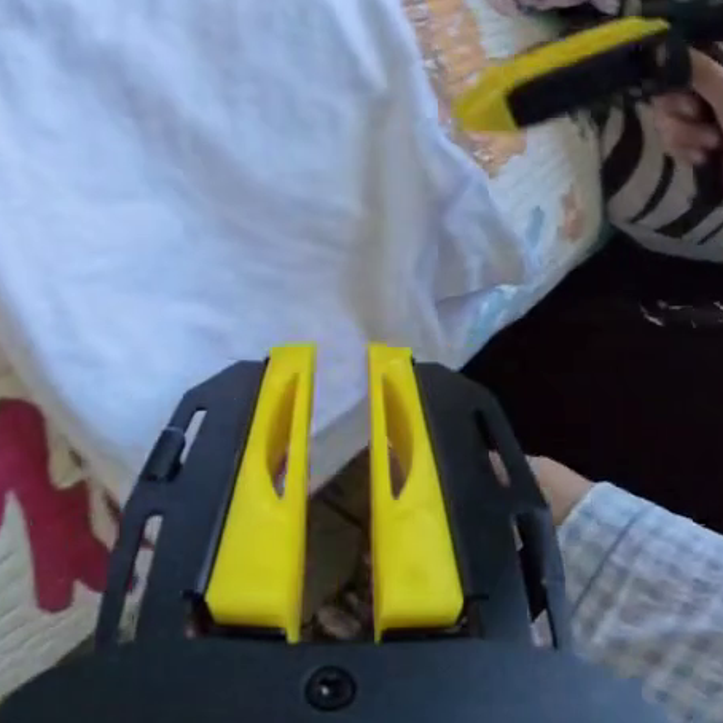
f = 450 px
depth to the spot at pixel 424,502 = 7.9 centimeters
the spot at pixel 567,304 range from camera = 62.4 centimeters
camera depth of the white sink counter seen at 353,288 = can't see any white sink counter
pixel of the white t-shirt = 161,83
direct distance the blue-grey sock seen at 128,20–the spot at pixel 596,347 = no blue-grey sock visible
